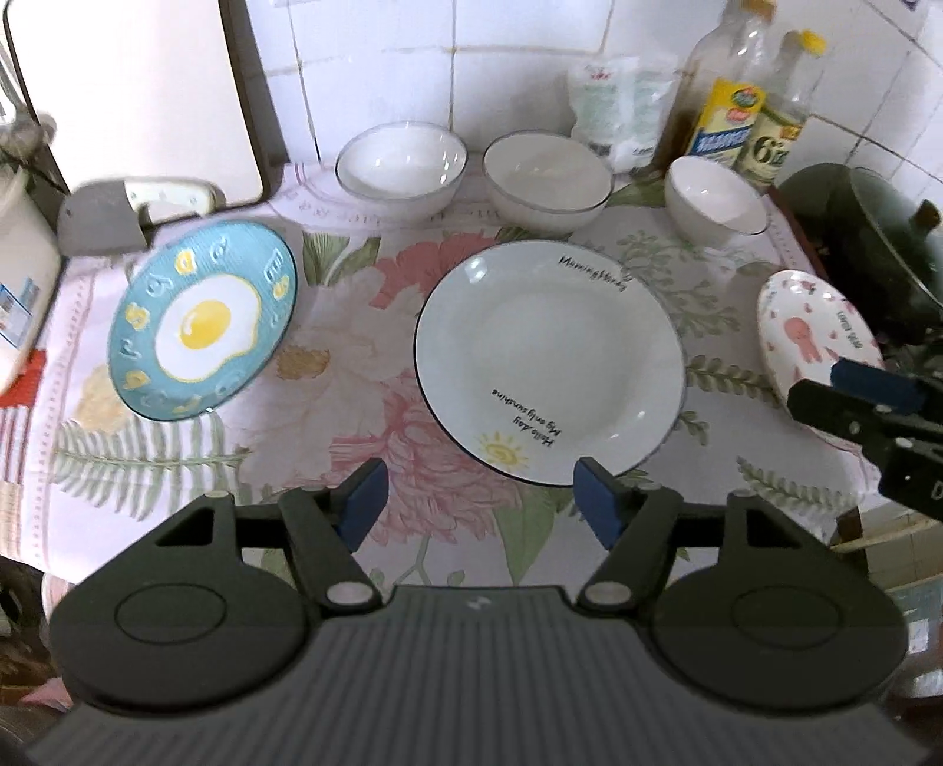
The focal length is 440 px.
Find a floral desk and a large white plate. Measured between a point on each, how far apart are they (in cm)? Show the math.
Floral desk: pixel (354, 425), depth ≈ 31.8 cm
Large white plate: pixel (549, 360), depth ≈ 32.6 cm
Difference in the image plane ≈ 15.3 cm
Depth difference = 32.6 - 31.8 = 0.8 cm
Distance = √(difference in the image plane² + depth difference²) = √(15.3² + 0.8²) = 15.3 cm
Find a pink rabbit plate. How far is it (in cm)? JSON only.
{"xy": [817, 348], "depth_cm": 37.1}
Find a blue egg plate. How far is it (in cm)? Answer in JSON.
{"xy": [204, 319], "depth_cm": 34.8}
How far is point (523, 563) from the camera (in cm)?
27.7
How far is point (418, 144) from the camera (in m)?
0.399
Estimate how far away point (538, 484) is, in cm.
27.0
